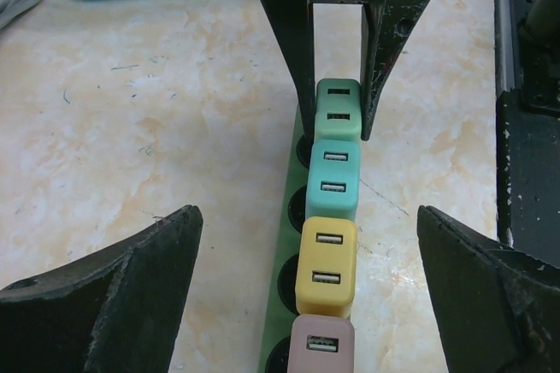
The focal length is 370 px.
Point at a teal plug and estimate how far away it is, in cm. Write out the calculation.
Position in the image: (333, 180)
Opposite edges: (308, 178), (358, 181)
Apparent size = √((358 - 308)² + (181 - 178)²) = 50 px
Real size ≈ 2.5 cm
Distance from the camera = focal length · real size / apparent size = 370 · 2.5 / 50 = 18.5 cm
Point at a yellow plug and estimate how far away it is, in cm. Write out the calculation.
Position in the image: (327, 248)
Opposite edges: (298, 264), (355, 269)
Apparent size = √((355 - 298)² + (269 - 264)²) = 57 px
Real size ≈ 2.5 cm
Distance from the camera = focal length · real size / apparent size = 370 · 2.5 / 57 = 16.2 cm
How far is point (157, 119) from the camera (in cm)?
30.5
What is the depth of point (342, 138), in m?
0.201
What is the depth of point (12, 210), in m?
0.259
